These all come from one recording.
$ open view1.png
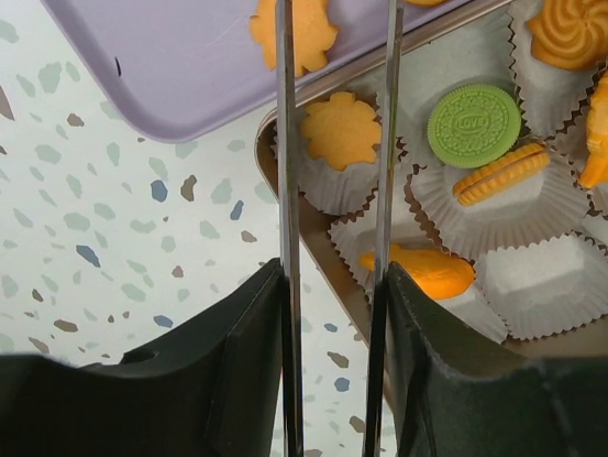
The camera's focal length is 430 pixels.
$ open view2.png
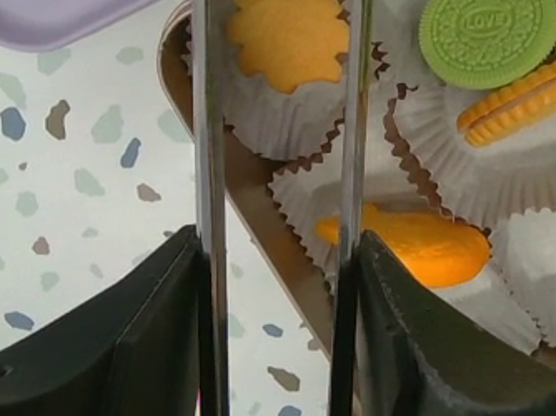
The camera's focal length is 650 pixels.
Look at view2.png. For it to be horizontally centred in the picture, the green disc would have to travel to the left.
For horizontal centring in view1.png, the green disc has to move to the left.
